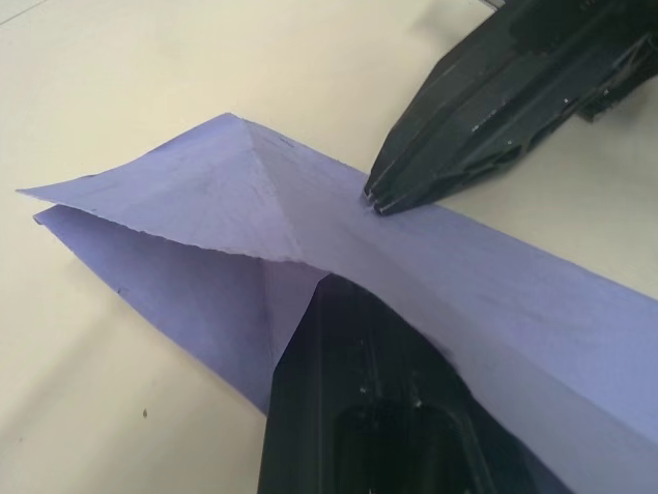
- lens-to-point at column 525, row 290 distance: 0.091 m
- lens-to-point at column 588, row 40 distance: 0.086 m
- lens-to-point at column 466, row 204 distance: 0.108 m
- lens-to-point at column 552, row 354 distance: 0.081 m
